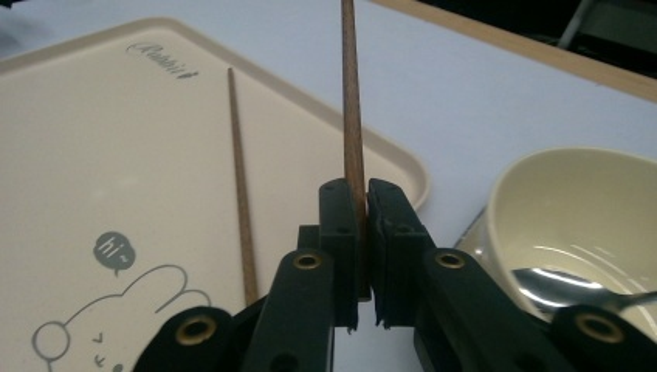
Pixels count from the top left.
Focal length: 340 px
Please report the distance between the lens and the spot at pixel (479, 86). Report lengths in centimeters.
Its depth is about 32.6 cm.
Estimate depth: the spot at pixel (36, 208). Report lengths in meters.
0.216 m or so.
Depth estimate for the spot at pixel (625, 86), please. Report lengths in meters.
Around 0.365 m.
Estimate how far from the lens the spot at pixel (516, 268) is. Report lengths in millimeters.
Somewhere near 182 mm.
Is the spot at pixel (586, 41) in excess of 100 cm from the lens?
Yes.
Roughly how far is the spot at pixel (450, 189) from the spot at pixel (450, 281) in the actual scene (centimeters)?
Around 18.6 cm.
